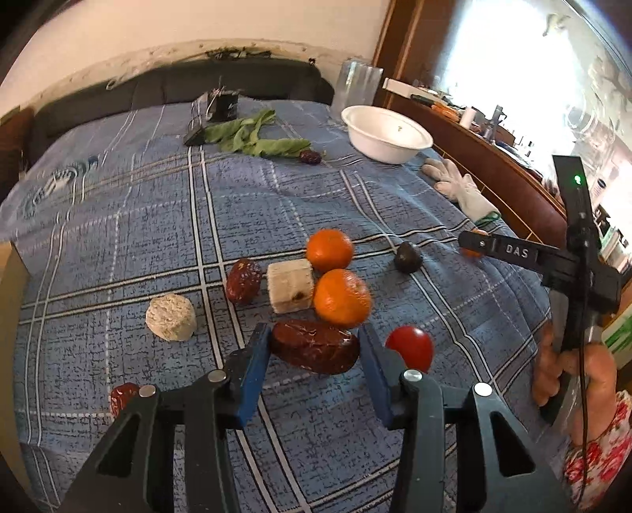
Work out how far the pale cube at (290,285) is from the camera's viewpoint. Use centimetres.

12.8 cm

Which is further into the scene, the blue plaid cloth at (158,221) or the big wrinkled red date at (315,346)?

the blue plaid cloth

For this photo, is the dark round fruit at (408,257) or the point at (385,237) closer to the camera?

the dark round fruit at (408,257)

Is the point at (278,142) in front of the point at (314,464), as seen from the camera? Write 1 for yes and 0 for no.

0

Which is nearer to the camera, would you say: the point at (192,141) or the point at (299,375)?

the point at (299,375)

How far do you reckon the big wrinkled red date at (315,346) is from the blue plaid cloth at (158,221) (centimetres)?

15.7 cm

Work out how much farther the point at (379,78) lies from the camera than the point at (355,397) does. Use centimetres.

23.7 cm

dist the dark round fruit at (408,257) to the pale cube at (290,285) (centimetres)?

10.0 cm

